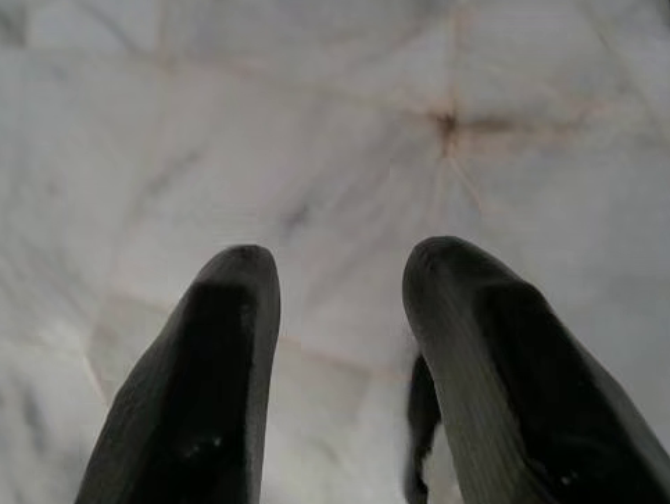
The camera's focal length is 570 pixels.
What's the camera depth reading for the point at column 232, row 222? Approximately 68.2cm.
the depth at the point at column 405, row 461? Approximately 62.7cm.
From the camera, how far is the point at column 380, row 165? Approximately 67.9cm.
